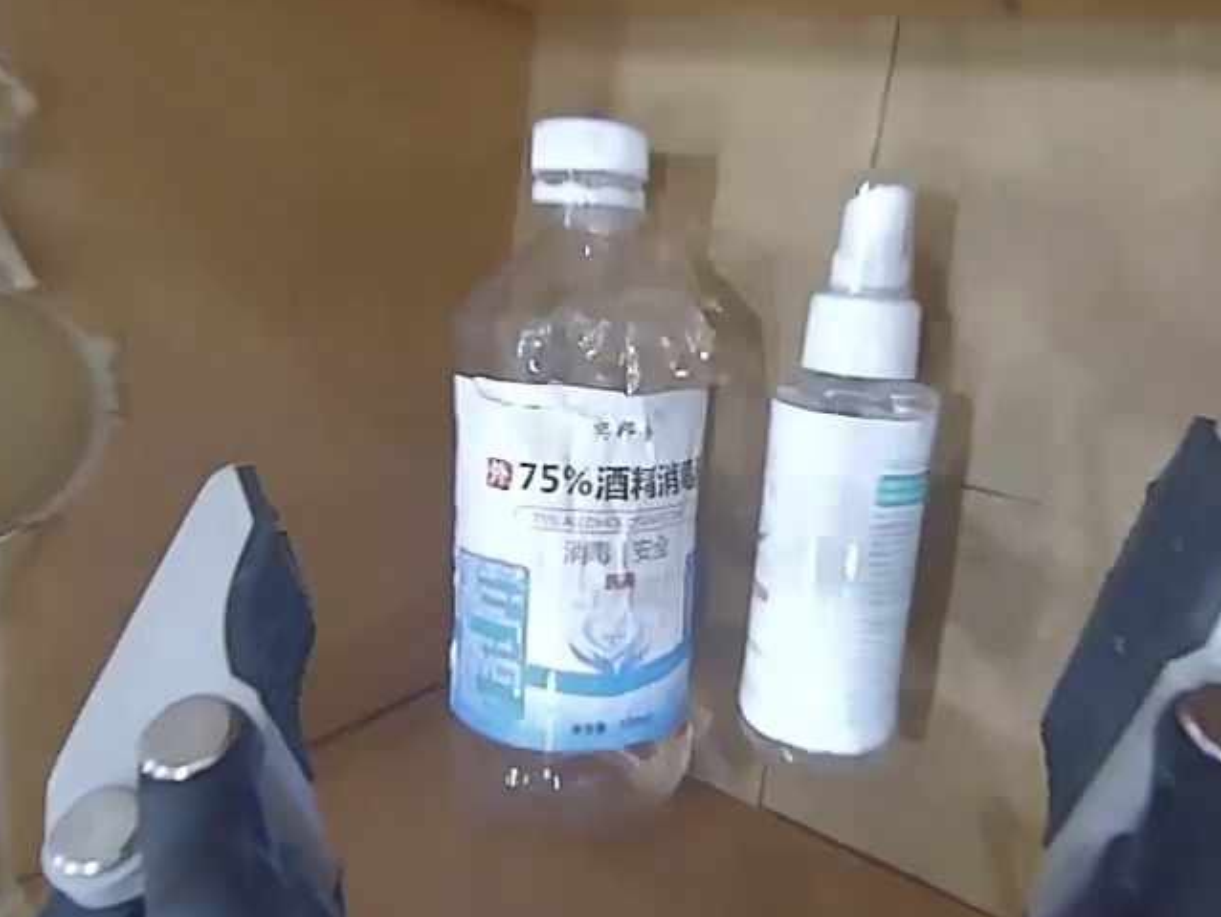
Question: The white spray bottle: how wide? Roughly is fine. Spell it out.
Answer: Thirty-seven millimetres.

Question: What's the biggest dimension of the white spray bottle? Roughly is fine. Spell it out.
Answer: One hundred thirty-five millimetres.

Question: Depth estimate for the white spray bottle, please. Roughly is fine. Spell it out.
Answer: Two hundred seven millimetres.

